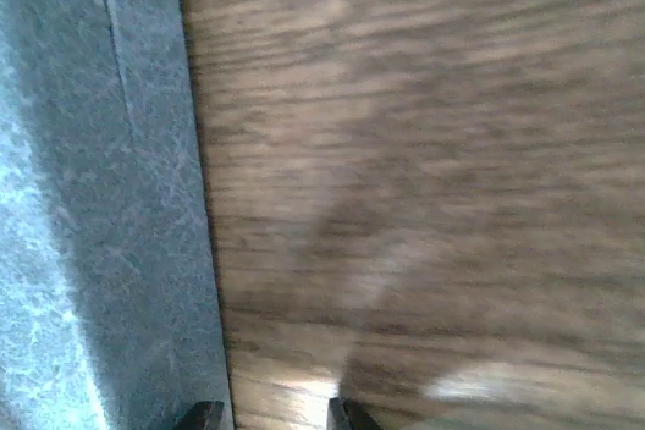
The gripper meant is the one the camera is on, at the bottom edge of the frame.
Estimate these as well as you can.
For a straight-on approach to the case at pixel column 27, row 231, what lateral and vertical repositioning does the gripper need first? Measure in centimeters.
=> left by 3.4, up by 4.8
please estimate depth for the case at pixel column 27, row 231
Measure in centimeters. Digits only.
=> 6.3
